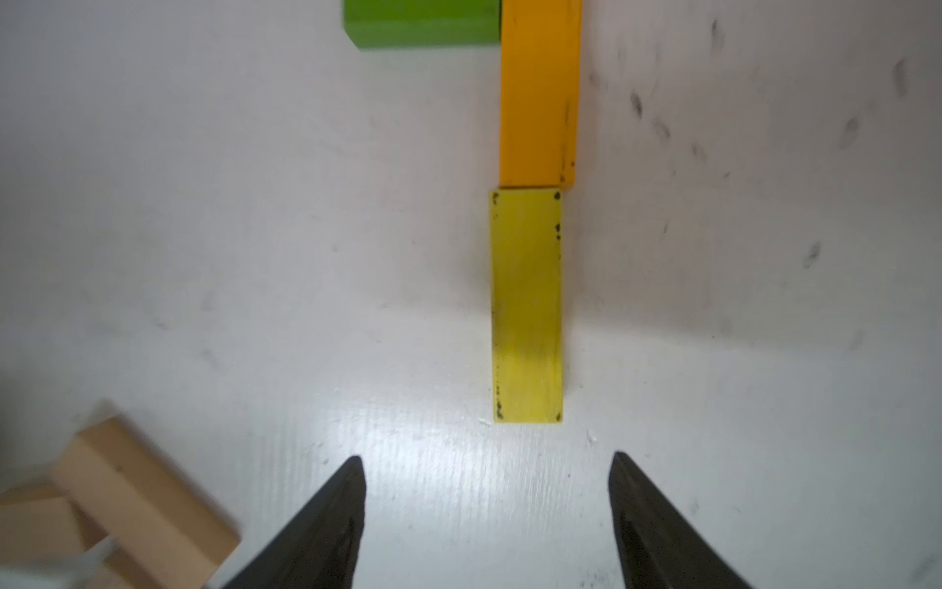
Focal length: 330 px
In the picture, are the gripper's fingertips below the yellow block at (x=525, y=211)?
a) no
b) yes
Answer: b
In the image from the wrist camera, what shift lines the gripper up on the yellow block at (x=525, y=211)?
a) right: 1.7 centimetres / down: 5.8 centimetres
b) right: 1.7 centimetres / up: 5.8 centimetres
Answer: b
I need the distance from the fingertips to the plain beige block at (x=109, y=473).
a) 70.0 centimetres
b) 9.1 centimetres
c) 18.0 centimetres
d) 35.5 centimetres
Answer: c
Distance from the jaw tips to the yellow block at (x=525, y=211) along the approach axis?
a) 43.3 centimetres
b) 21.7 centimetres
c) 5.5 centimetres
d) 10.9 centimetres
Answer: c
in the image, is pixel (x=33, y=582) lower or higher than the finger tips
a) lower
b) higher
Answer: a
